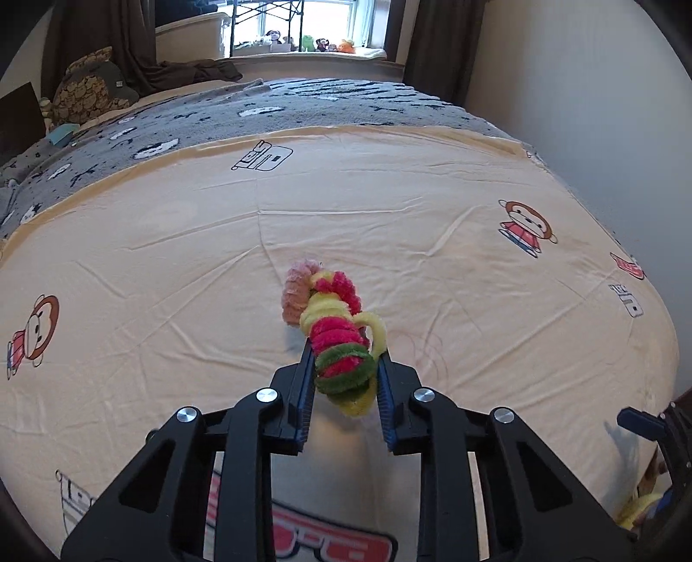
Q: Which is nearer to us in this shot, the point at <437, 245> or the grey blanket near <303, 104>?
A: point at <437, 245>
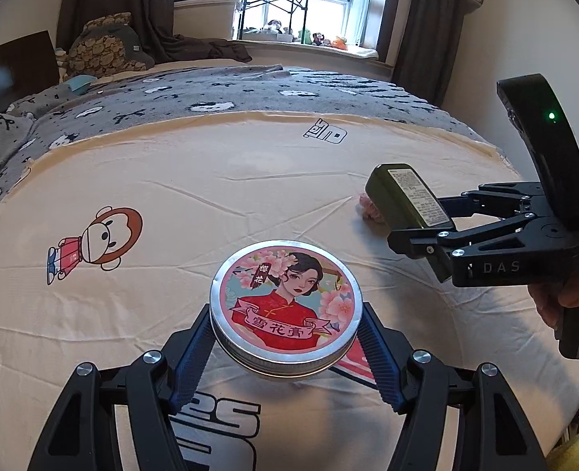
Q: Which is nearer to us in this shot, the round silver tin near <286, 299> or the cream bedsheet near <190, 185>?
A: round silver tin
